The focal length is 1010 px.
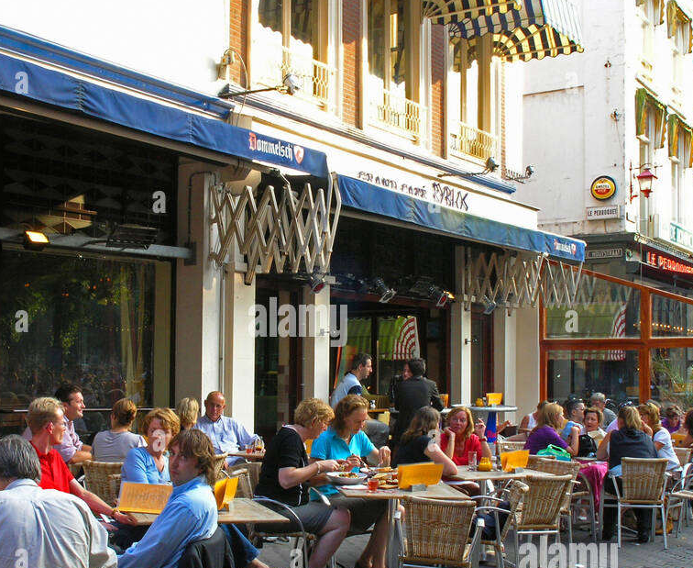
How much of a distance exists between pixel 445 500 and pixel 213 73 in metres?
6.97

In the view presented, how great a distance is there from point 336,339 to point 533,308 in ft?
19.1

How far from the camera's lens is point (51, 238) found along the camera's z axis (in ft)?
34.4

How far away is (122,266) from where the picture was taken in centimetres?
1156

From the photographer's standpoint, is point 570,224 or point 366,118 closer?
point 366,118

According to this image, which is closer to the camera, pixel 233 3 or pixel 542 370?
pixel 233 3

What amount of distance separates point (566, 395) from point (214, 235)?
9.99 m

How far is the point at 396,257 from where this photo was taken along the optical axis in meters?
16.5

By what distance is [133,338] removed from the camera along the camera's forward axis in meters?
11.7

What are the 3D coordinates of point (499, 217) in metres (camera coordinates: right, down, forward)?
(2.68, -1.16, 18.15)

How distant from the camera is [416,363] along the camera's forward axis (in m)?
11.9

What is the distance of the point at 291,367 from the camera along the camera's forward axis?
1410 cm

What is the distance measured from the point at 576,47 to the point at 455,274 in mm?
4418

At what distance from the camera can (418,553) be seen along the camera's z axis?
677 centimetres

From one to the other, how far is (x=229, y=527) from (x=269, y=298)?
769cm

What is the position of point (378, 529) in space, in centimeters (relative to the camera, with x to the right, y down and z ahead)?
(25, 191, 781)

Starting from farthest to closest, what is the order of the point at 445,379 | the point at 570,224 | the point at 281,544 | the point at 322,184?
the point at 570,224 > the point at 445,379 > the point at 322,184 > the point at 281,544

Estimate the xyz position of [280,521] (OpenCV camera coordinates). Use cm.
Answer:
(-42, 152, 638)

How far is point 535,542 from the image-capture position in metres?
10.2

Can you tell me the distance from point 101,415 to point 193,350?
1.34m

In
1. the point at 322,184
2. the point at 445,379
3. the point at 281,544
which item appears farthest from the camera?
the point at 445,379

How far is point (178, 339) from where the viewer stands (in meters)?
11.9

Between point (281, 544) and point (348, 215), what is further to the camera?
point (348, 215)
